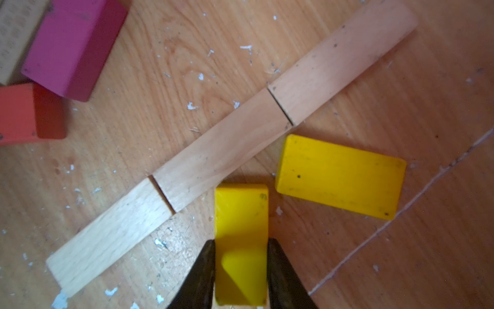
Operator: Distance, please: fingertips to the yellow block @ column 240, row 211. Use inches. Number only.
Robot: 0.9
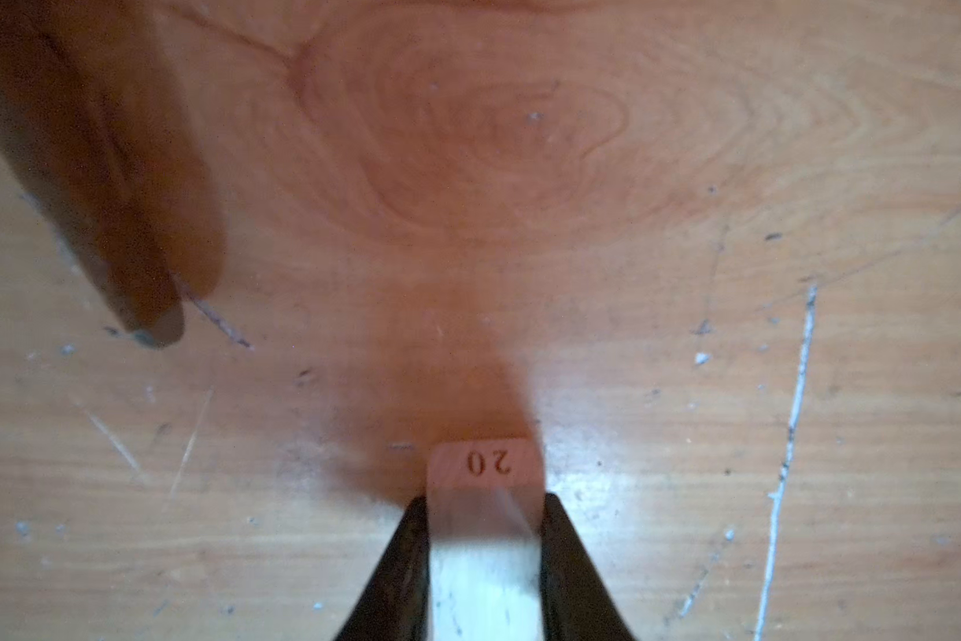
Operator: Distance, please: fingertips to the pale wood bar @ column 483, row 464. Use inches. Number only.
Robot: 0.7
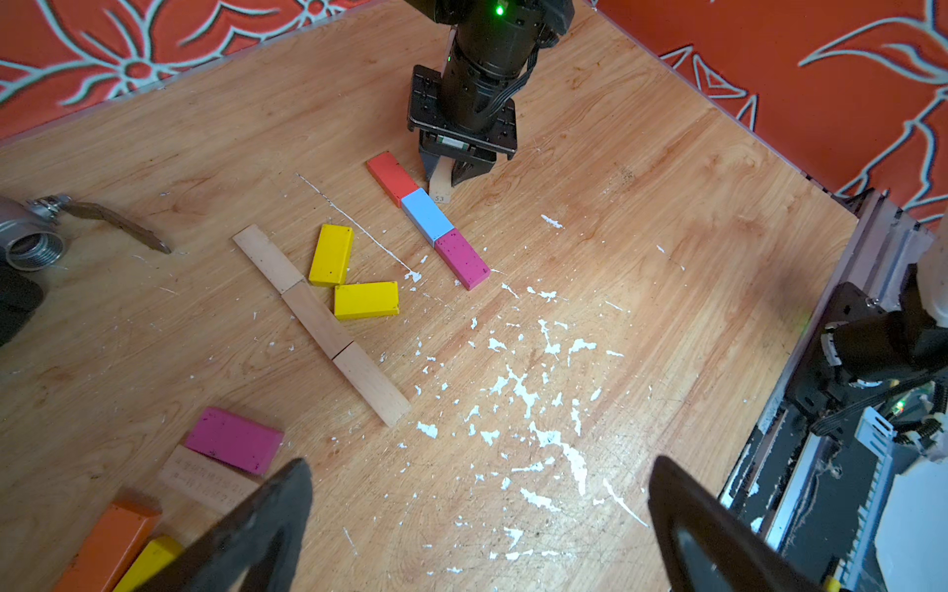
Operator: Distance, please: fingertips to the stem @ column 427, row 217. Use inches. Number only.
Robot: 11.6
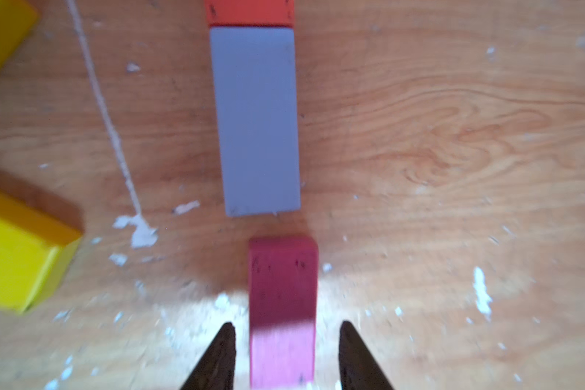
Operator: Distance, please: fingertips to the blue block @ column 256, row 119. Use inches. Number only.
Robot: 3.0
